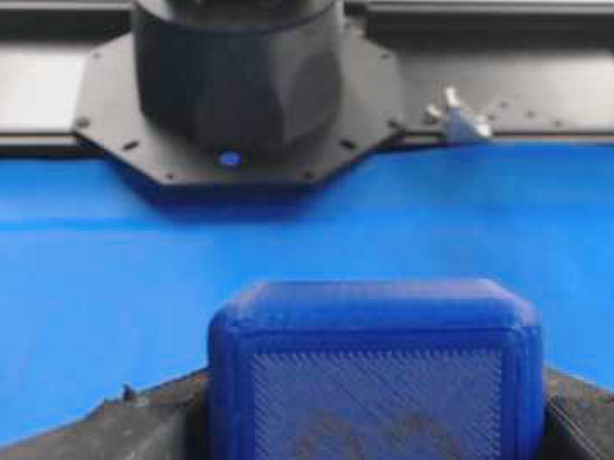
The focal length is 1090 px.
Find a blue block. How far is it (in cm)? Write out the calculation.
Pixel: (375, 406)
Endpoints: (213, 449), (537, 442)
Size in the image = sqrt((537 - 213)**2 + (449 - 442)**2) = 324 px
Physical size ~ 4.2 cm
Depth = focal length * physical size / size in the image = 1090 * 4.2 / 324 = 14.1 cm
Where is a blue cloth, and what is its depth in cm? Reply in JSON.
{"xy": [4, 293], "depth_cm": 57.4}
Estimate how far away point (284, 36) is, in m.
0.596
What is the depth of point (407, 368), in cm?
14.4
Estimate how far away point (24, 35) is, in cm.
76.0
